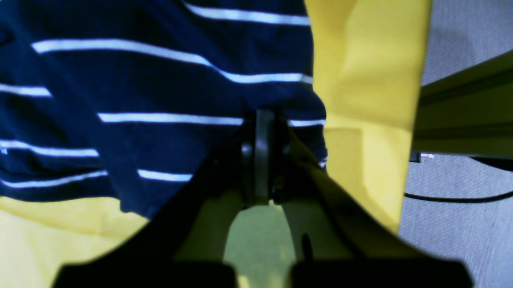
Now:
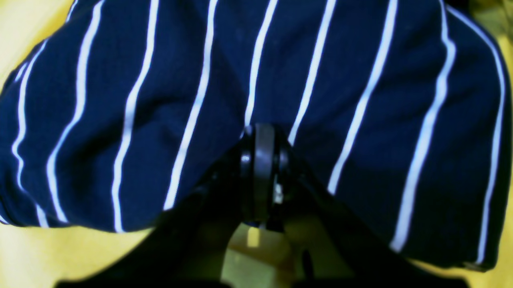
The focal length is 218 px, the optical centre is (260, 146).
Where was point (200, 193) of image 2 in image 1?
on the gripper
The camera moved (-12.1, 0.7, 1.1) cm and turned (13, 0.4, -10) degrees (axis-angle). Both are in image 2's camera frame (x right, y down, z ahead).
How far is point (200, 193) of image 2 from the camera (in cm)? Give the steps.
In image 1: it moves with the camera, so can't triangulate
Depth ≈ 7.0 cm
